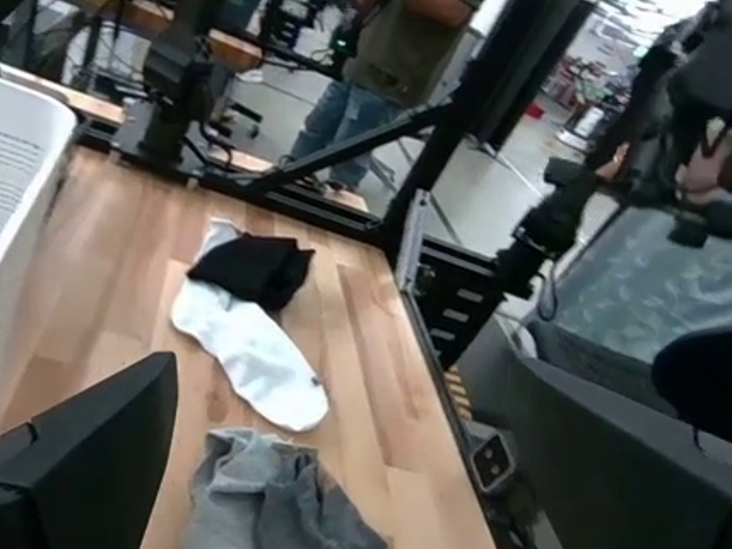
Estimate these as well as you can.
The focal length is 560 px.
Q1. Work out how far the gripper fingertips are from the grey sock at (320,548). [mm] A rough figure will do. Leave out the unit.
A1. 284

